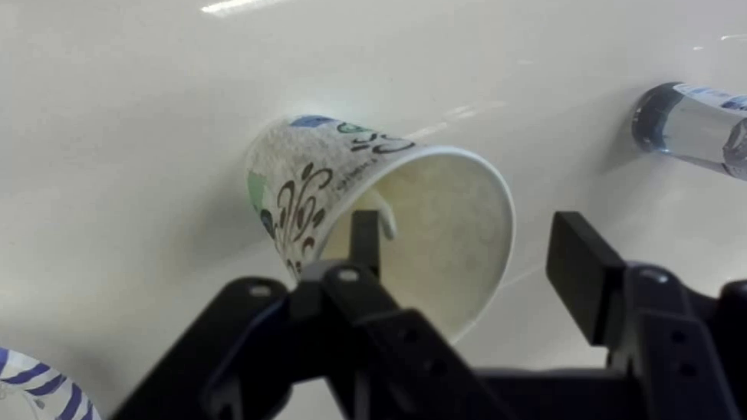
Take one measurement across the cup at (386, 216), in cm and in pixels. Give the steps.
Actual size ≈ 12.8 cm
Edges: (247, 161), (507, 264)
Size in the image = √((507 − 247)² + (264 − 161)²) = 280 px
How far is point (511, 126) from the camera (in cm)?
35.4
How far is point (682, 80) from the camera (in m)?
0.419
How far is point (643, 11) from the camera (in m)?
0.374
